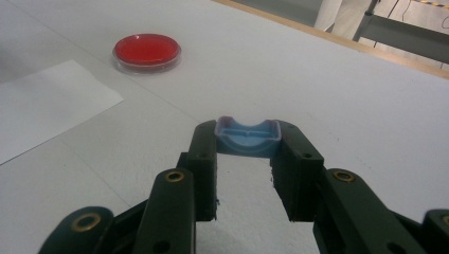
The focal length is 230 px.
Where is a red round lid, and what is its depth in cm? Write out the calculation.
Position in the image: (147, 49)
Edge pixels: (114, 49), (179, 49)
Span in the image = 179 - 114 = 65 px
Real span ~ 7.4 cm
Depth = focal length * real span / span in the image = 230 * 7.4 / 65 = 26.2 cm
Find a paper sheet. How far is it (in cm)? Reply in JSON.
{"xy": [50, 100], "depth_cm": 21.7}
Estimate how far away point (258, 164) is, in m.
0.185
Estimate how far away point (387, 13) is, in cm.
173.3
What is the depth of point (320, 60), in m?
0.324
